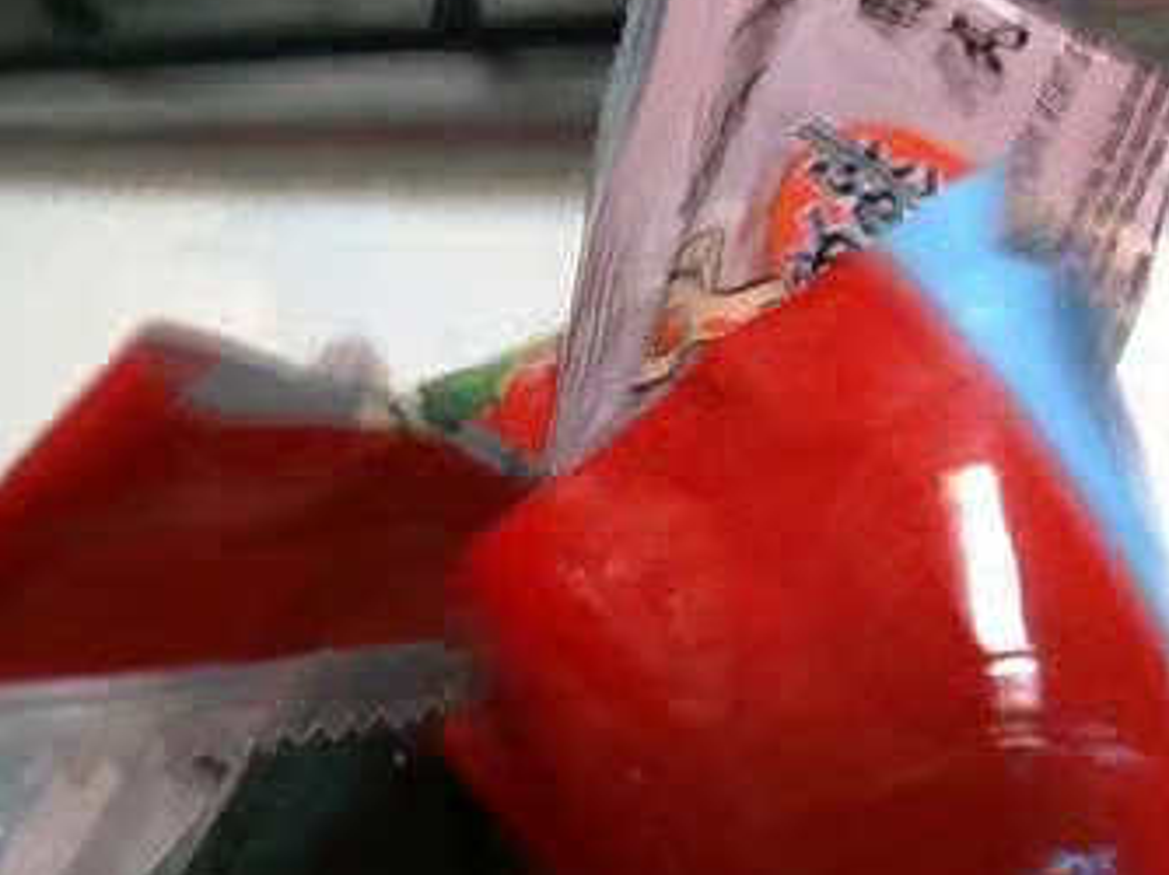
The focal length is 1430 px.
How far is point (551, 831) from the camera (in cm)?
6.4
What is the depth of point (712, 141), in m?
0.086
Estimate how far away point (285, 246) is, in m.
0.240
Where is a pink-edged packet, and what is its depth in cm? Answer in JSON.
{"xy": [901, 92], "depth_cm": 8.8}
